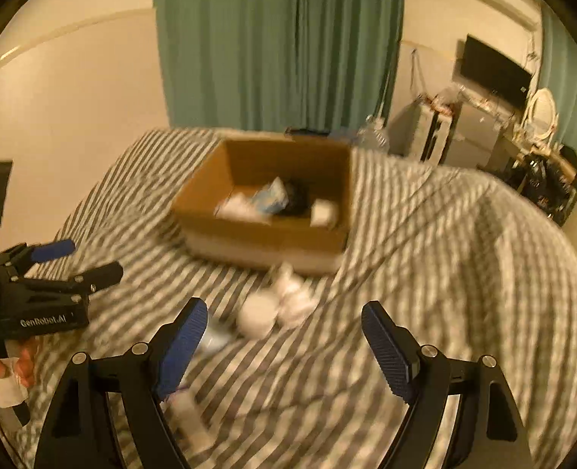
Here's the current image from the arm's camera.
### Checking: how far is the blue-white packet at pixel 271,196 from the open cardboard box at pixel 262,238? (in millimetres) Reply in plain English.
Approximately 119 mm.

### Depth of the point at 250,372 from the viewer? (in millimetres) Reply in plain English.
213 mm from the camera.

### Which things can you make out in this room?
I can see a striped bedcover, an open brown box with items in it, some pale rounded objects, green curtains, a dark screen and black robotic parts.

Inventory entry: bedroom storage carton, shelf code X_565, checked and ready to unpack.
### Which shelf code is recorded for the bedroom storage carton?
X_565

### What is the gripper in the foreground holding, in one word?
Nothing

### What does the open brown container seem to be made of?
It seems to be made of cardboard.

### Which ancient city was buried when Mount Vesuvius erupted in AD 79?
Pompeii was buried by the eruption, along with nearby towns such as Herculaneum.

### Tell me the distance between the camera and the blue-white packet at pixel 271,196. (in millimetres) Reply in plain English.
It's about 369 mm away.

